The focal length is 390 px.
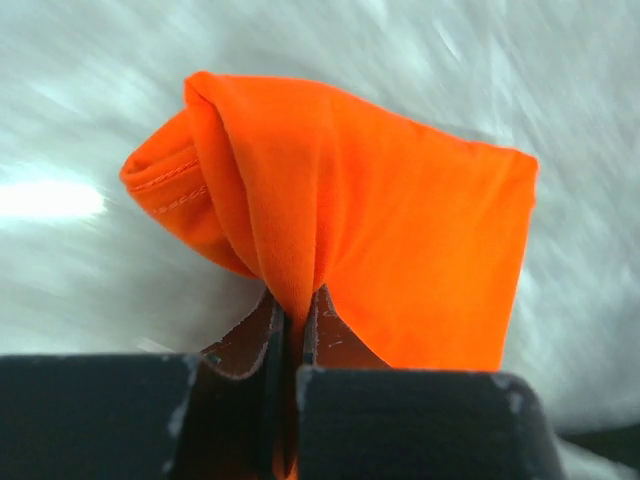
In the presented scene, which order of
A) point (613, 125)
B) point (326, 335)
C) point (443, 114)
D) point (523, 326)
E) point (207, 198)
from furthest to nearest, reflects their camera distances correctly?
1. point (613, 125)
2. point (523, 326)
3. point (443, 114)
4. point (207, 198)
5. point (326, 335)

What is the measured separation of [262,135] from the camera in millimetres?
161

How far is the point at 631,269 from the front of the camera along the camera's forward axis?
1.171 ft

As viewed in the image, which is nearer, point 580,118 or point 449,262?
point 449,262

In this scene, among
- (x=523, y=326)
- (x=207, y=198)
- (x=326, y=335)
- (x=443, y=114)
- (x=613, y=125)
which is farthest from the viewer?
(x=613, y=125)

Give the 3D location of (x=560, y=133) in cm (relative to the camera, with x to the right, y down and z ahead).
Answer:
(18.8, -8.5, 30.1)

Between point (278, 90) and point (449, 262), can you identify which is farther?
point (449, 262)

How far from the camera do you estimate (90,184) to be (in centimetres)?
17.7

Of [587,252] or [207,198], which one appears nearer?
[207,198]

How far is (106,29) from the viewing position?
0.569 feet

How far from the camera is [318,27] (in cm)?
21.4

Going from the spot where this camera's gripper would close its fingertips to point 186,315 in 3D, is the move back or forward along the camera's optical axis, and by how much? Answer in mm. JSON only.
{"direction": "forward", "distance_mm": 50}

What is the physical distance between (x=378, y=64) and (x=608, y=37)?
224 millimetres

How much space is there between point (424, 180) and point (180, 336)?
0.544ft

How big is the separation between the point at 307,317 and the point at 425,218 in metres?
0.160

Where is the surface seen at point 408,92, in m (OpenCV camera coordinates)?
(0.056, -0.093, 0.241)

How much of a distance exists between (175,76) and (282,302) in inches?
5.27

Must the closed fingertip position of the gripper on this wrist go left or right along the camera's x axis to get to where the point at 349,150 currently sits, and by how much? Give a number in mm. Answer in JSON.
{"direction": "right", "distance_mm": 22}

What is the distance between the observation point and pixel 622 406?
1.217ft

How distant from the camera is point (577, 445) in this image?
1.038ft

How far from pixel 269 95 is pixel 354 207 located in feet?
0.231

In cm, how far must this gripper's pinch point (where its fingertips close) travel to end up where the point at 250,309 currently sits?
7.3

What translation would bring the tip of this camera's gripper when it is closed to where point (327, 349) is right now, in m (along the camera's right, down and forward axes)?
(0.008, 0.005, -0.067)

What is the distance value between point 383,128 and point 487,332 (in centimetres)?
16.7

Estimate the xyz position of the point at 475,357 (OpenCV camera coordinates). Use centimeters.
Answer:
(11.2, 8.2, 27.9)

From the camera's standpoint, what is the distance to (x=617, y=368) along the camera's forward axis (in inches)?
14.26

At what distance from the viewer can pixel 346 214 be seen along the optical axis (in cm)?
20.2
